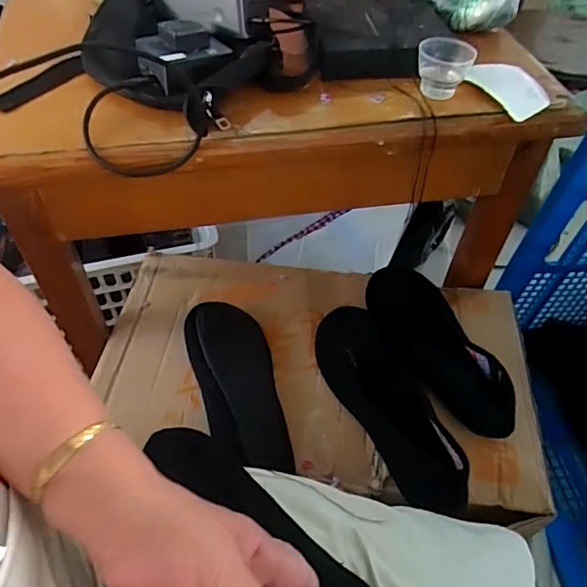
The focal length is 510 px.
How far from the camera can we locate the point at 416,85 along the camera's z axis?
532 mm

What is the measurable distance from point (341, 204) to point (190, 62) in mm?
215

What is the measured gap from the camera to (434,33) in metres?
0.536

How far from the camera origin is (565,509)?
80.6 centimetres

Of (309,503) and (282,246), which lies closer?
(309,503)

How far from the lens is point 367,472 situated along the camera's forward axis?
59.2 centimetres

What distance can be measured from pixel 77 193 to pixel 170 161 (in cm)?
9.5

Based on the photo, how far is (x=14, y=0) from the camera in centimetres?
84.9

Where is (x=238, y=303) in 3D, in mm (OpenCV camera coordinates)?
(-73, 14, 675)

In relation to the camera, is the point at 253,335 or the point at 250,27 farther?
the point at 253,335

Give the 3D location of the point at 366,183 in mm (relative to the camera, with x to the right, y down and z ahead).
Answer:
(78, -118, 544)

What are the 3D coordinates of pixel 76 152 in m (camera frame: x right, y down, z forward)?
(-0.193, -0.125, 0.453)

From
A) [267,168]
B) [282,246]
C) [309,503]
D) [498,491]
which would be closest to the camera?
[309,503]

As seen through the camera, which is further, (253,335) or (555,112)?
(253,335)

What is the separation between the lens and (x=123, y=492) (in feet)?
0.913

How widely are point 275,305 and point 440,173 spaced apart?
0.901ft

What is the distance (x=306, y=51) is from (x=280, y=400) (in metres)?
0.408

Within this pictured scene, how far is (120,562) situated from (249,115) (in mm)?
389

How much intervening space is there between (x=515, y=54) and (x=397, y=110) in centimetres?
22.6

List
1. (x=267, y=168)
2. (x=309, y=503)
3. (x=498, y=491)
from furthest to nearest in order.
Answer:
1. (x=498, y=491)
2. (x=267, y=168)
3. (x=309, y=503)

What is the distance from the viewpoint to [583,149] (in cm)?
65.5

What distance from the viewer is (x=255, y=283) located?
0.733 meters

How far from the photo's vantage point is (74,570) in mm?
328
